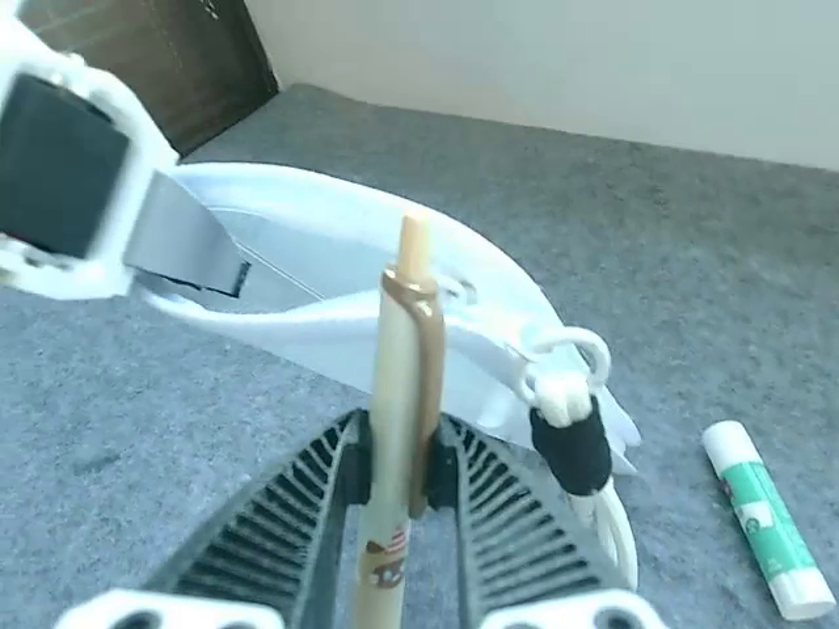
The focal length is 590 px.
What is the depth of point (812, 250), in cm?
37.5
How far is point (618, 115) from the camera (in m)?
0.500
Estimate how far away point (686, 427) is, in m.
0.305
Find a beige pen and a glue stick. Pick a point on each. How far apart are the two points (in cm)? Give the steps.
Beige pen: at (401, 393), depth ≈ 12.2 cm
Glue stick: at (760, 516), depth ≈ 24.8 cm
Difference in the image plane ≈ 15.9 cm
Depth difference = 24.8 − 12.2 = 12.6 cm
Straight-line distance = √(difference in the image plane² + depth difference²) = √(15.9² + 12.6²) = 20.3 cm
